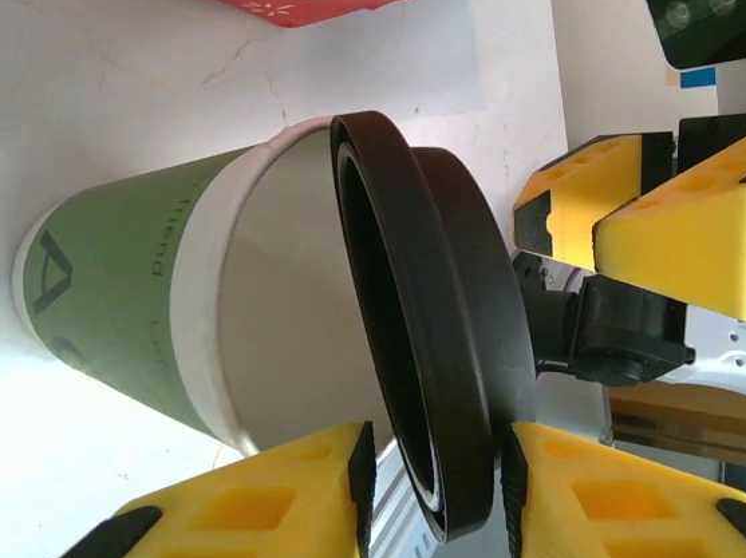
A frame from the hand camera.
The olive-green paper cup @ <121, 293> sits 71mm from the gripper's fingertips.
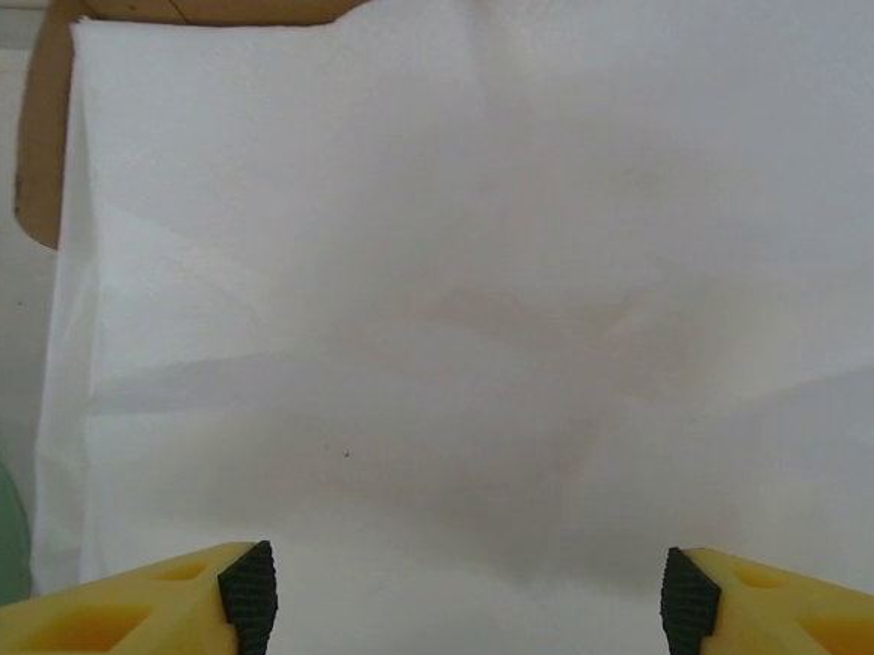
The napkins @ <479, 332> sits 50mm from the gripper's fingertips.
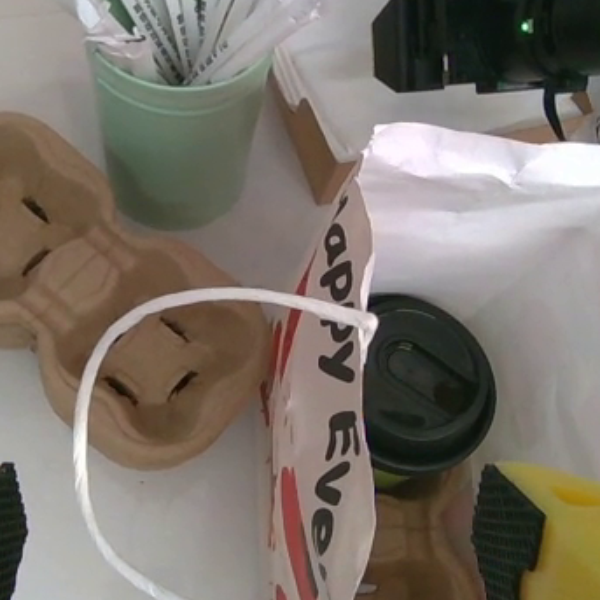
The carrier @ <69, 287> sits 271mm from the gripper's fingertips.
